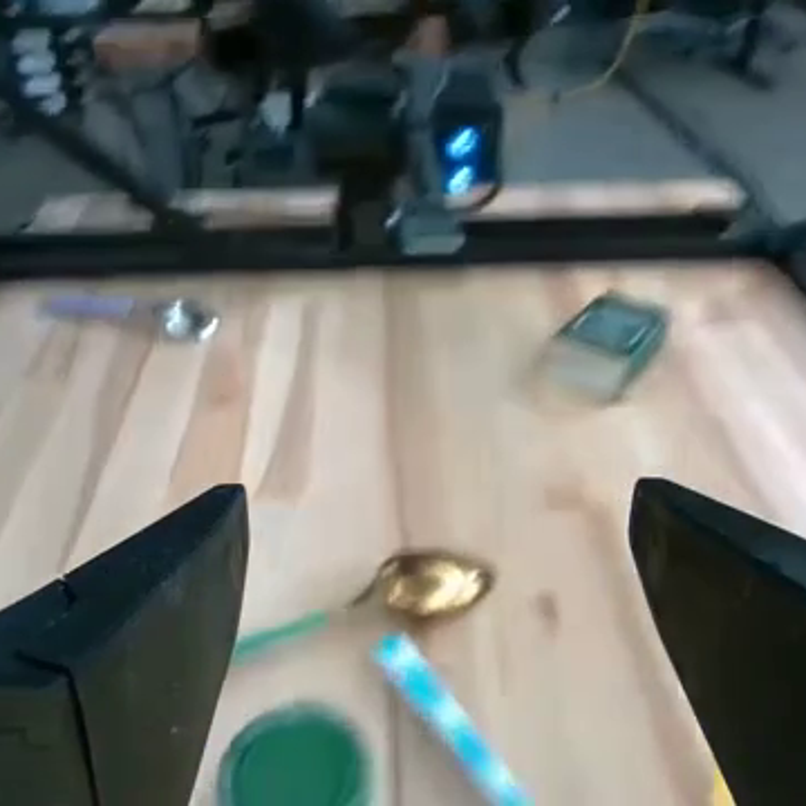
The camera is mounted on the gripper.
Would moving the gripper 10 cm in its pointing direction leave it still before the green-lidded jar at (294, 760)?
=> no
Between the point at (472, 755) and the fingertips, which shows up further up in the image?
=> the fingertips
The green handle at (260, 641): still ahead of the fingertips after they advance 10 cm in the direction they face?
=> yes
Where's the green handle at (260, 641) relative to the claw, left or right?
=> left
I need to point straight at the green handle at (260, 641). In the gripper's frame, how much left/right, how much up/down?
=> left: 7.4 cm; down: 18.2 cm
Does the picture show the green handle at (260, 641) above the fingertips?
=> no
